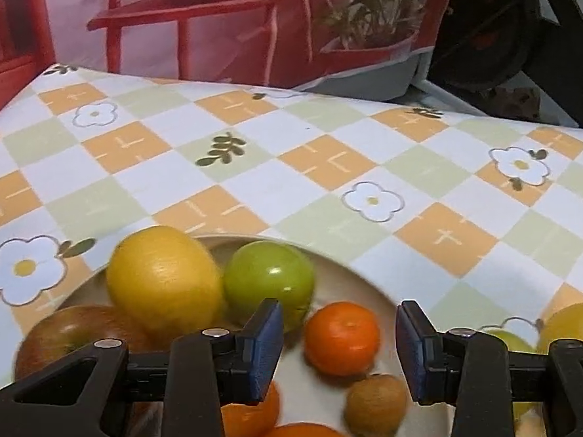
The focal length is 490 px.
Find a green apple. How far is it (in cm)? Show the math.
Location: (268, 282)
Endpoints: (223, 275), (313, 297)
Size in pixels = √((313 - 223)² + (297 - 275)²) = 93 px
Physical size ≈ 4.5 cm
Depth = focal length · physical size / size in pixels = 490 · 4.5 / 93 = 23.7 cm
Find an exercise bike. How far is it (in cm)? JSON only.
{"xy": [577, 14], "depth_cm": 110.9}
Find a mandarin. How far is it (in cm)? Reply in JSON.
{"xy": [341, 338], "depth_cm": 22.2}
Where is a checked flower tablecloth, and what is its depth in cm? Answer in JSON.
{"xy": [413, 171], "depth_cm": 38.4}
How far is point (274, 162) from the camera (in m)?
0.37
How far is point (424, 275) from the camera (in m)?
0.30
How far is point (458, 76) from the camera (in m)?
1.43
